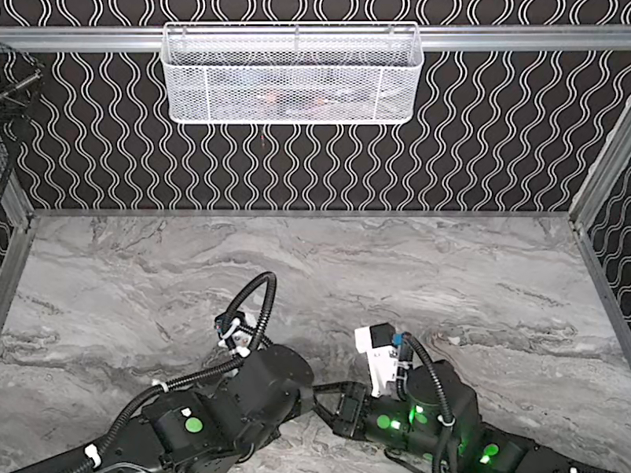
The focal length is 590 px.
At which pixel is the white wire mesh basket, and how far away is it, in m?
(341, 79), 0.962 m
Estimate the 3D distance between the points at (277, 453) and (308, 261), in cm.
39.3
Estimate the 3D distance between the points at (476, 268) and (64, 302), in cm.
78.7
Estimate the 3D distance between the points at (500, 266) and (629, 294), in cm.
23.6
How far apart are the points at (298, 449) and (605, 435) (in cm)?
48.3
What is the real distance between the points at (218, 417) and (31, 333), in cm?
60.0
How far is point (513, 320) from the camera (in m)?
1.065
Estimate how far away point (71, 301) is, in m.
1.084
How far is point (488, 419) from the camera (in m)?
0.945
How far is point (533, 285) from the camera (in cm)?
111.7
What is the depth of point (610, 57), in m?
0.990
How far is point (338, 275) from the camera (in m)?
1.127
